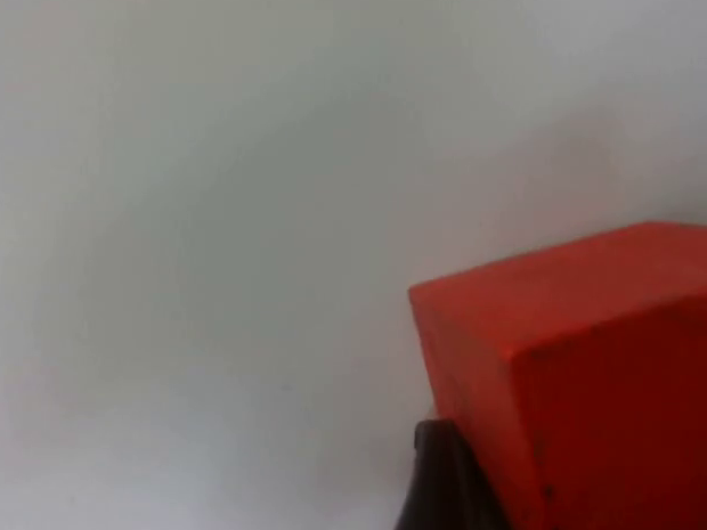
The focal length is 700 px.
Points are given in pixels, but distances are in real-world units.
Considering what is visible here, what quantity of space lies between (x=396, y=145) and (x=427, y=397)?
0.153 ft

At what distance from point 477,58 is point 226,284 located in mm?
60

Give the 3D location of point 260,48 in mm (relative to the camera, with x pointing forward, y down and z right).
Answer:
(117, -36, -15)

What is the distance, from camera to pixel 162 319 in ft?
0.384

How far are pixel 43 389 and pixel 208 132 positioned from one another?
4.9cm

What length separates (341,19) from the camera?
4.70 inches

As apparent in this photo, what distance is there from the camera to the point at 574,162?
5.19 inches

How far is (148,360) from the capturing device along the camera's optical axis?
0.117 m

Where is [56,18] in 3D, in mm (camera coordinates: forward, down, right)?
(109, -38, -46)

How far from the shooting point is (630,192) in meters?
0.135

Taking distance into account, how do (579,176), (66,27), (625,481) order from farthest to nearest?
1. (579,176)
2. (66,27)
3. (625,481)

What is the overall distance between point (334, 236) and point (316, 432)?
0.035m

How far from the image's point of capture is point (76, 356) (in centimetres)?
11.5

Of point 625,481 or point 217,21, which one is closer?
point 625,481

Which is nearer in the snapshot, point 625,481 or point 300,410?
point 625,481

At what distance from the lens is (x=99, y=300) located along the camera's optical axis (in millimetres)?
115

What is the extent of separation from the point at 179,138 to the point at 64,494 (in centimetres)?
6.2

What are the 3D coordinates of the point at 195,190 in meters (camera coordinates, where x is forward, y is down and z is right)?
(0.116, -0.012, -0.026)

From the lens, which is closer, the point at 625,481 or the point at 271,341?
the point at 625,481

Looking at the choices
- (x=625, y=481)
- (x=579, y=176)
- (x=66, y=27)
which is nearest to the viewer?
(x=625, y=481)

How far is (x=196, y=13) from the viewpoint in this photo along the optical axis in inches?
4.48

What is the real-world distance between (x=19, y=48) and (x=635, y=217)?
0.365 ft

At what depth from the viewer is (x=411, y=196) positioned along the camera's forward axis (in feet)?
0.410
